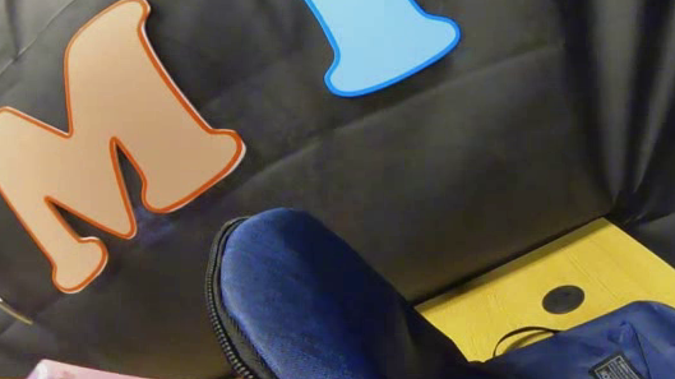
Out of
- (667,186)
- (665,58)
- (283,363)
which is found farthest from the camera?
(667,186)

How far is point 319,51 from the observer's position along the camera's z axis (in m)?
0.408

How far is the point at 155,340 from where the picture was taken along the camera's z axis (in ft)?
1.777

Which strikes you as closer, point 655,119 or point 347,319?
point 347,319

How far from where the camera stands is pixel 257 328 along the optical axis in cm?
10.2

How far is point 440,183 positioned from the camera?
456 millimetres

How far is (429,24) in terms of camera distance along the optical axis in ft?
1.300

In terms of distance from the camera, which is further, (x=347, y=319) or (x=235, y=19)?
(x=235, y=19)

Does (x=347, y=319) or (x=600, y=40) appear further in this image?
(x=600, y=40)

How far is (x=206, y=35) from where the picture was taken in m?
0.404

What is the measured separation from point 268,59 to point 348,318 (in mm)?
366

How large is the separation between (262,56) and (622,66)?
1.390 ft

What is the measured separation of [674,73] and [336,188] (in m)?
0.477

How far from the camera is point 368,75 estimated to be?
16.29 inches

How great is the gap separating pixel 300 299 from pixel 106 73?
0.443 m

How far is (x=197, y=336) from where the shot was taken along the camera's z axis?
0.543 meters

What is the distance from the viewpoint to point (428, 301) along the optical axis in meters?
0.536

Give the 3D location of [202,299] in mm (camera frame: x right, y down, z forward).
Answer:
(-189, 158, 514)

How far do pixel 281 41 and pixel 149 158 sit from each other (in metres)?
0.203

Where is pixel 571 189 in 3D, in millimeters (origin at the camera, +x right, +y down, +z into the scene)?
(299, -9, 467)

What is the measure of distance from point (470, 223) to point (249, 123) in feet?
0.961

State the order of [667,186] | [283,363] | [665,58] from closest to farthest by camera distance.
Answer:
[283,363] < [665,58] < [667,186]

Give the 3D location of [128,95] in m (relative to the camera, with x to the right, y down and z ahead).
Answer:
(-0.244, -0.130, 0.415)
